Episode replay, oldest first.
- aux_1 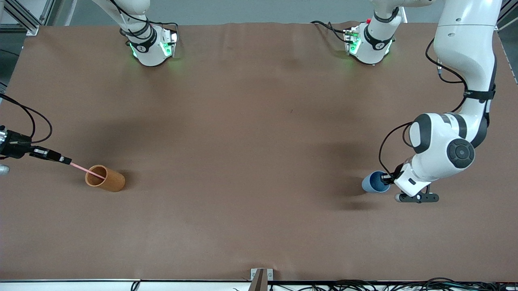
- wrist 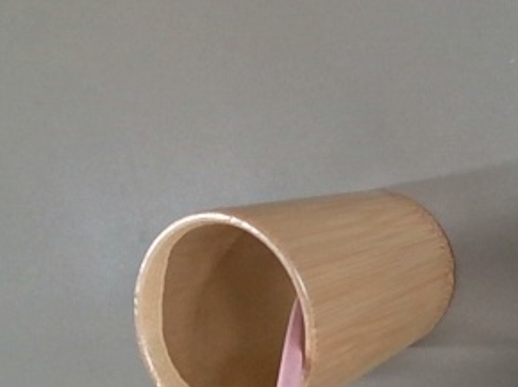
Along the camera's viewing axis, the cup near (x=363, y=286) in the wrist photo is 24.9 cm out.
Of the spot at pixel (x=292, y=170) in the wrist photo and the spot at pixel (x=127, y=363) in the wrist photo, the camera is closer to the spot at pixel (x=292, y=170) in the wrist photo.
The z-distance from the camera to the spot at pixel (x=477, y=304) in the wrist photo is 31.3 cm.
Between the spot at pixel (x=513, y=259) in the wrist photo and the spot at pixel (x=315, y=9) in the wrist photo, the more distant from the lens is the spot at pixel (x=315, y=9) in the wrist photo.
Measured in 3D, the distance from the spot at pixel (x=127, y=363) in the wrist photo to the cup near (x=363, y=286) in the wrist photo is 25.0 cm.
